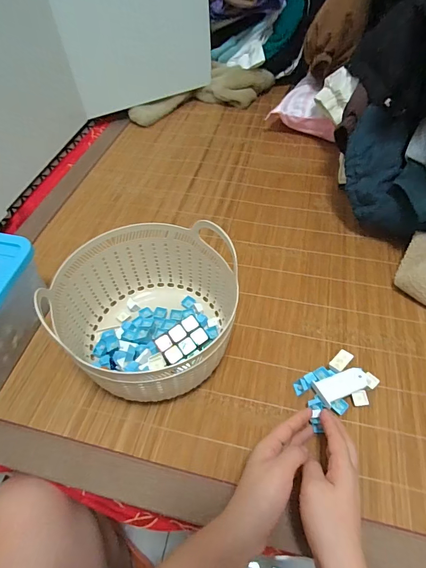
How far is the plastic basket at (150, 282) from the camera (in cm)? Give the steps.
Endpoints: (34, 307), (237, 307)
True size ≈ 27.8 cm
Size in the image = 237 − 34 = 203 px
Focal length ≈ 350 px
Distance from the camera = focal length × true size / size in the image = 350 × 27.8 / 203 = 47.9 cm
